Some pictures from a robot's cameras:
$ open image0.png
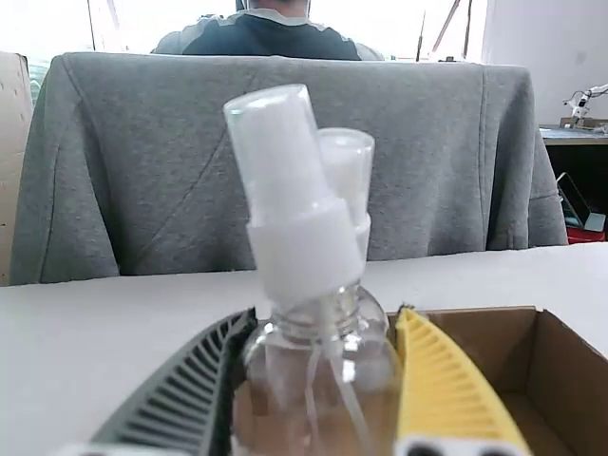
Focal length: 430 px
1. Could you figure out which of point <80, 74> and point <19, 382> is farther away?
Point <80, 74>.
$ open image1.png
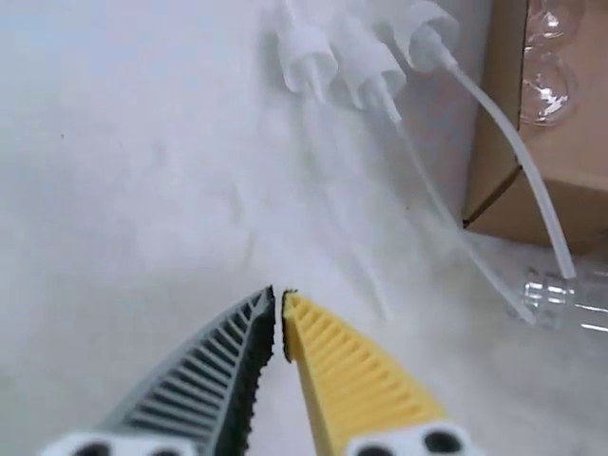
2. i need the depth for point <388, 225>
About 7.0 inches.
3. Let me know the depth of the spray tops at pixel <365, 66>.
About 7.8 inches.
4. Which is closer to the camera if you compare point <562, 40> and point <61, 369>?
Point <61, 369>.
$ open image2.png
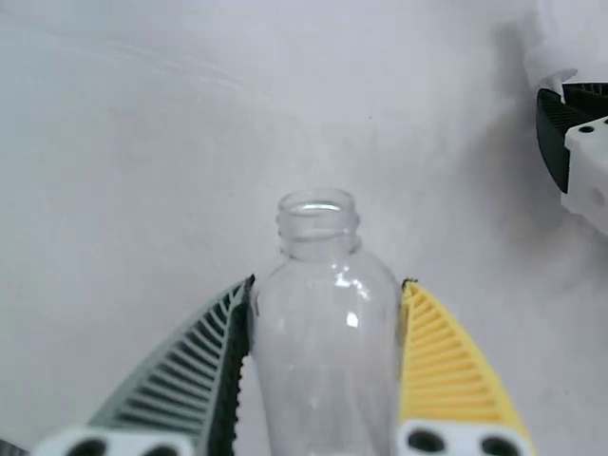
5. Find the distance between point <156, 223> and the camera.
About 11.4 inches.
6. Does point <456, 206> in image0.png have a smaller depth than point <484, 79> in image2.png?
Nope.
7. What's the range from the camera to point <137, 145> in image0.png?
About 16.1 inches.
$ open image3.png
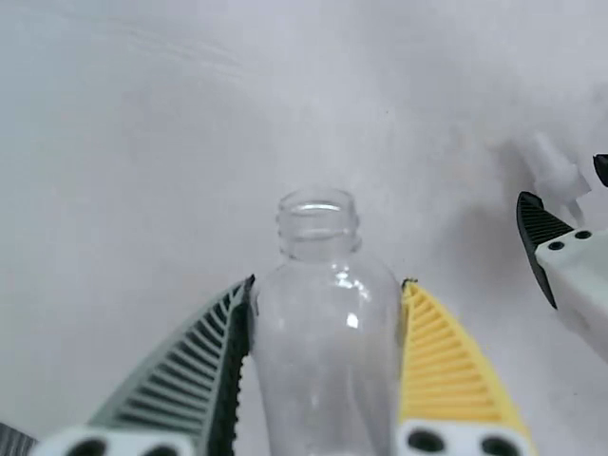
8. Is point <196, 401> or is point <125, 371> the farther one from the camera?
Point <125, 371>.
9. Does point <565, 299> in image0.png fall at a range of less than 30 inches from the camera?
Yep.
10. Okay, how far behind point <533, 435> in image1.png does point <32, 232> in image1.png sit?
About 1.3 inches.
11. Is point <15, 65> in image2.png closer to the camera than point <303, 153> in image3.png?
Nope.
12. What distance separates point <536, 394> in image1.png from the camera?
About 6.0 inches.
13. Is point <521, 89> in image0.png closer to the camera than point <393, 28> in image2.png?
Nope.
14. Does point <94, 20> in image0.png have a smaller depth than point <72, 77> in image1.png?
Nope.
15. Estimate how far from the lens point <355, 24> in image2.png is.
About 10.6 inches.
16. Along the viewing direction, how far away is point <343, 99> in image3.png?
About 10.6 inches.
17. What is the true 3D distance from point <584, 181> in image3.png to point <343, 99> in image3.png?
About 5.7 inches.
